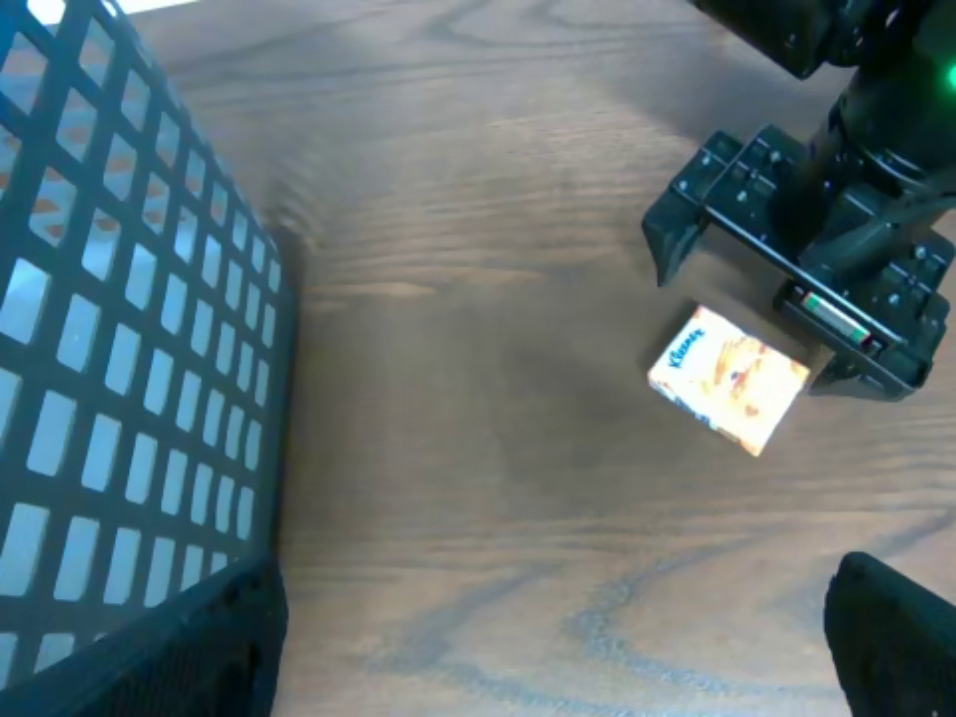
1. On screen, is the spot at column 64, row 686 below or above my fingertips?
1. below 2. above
1. below
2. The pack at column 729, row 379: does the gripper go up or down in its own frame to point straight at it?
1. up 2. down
2. down
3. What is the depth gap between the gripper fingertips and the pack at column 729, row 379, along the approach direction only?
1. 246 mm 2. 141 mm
1. 246 mm
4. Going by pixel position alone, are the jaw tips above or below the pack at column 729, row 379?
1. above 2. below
2. below
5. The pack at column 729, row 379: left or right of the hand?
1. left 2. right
2. right
